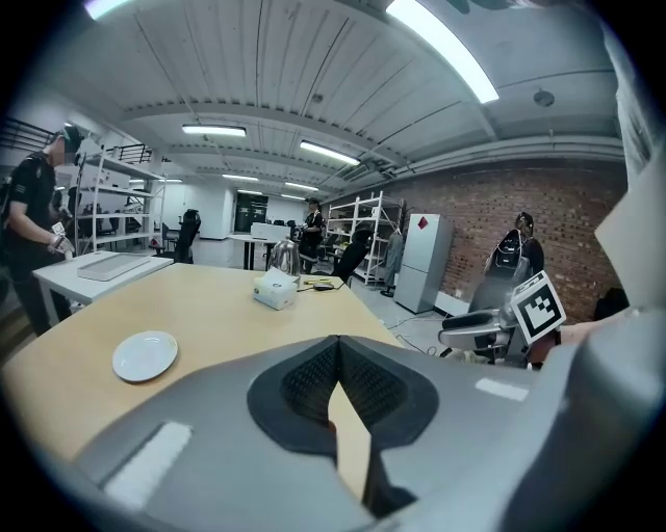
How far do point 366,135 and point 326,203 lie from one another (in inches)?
121.72

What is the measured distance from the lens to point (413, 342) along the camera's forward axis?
1.55 m

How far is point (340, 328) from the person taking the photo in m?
0.45

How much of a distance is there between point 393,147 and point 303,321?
11.291ft

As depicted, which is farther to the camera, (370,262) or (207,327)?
(370,262)

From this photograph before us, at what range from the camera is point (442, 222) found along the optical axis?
6.526 ft

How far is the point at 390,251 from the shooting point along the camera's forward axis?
2723mm

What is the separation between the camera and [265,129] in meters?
2.35

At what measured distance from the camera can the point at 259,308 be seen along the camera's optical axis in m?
0.48

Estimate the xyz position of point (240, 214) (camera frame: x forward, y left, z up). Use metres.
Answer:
(4.493, 3.024, 1.529)

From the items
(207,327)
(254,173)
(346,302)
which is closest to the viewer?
(207,327)

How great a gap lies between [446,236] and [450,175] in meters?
1.19

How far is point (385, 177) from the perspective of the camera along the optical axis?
11.146ft

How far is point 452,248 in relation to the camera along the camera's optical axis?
2260 millimetres

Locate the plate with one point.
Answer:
[146, 355]

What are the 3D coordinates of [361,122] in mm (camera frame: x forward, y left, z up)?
(2015, -419, 2255)

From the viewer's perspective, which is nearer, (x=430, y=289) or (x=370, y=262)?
(x=430, y=289)

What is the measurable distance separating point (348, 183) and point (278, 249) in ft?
15.91
